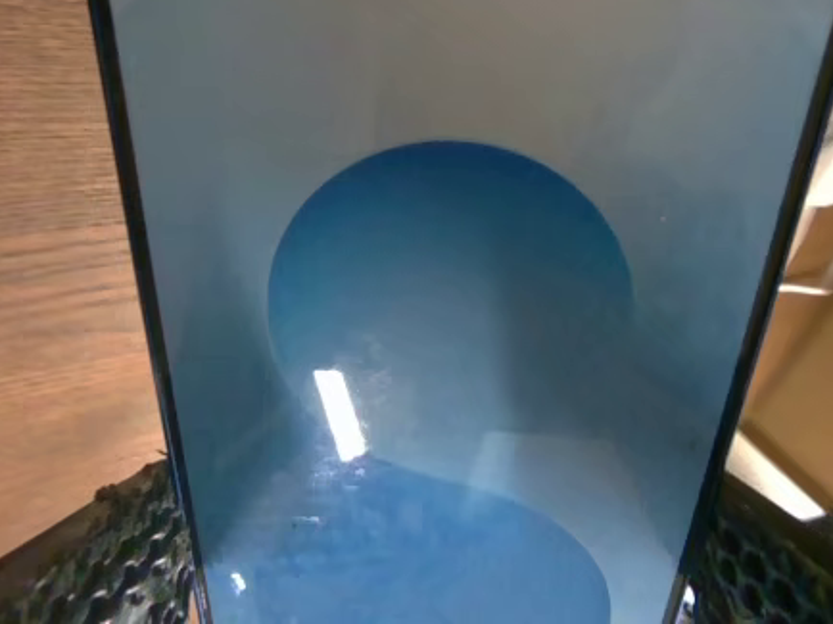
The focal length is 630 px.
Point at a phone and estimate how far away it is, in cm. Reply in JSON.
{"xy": [467, 133], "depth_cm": 7.1}
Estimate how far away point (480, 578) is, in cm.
9.5
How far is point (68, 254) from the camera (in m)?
0.178
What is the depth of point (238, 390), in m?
0.082
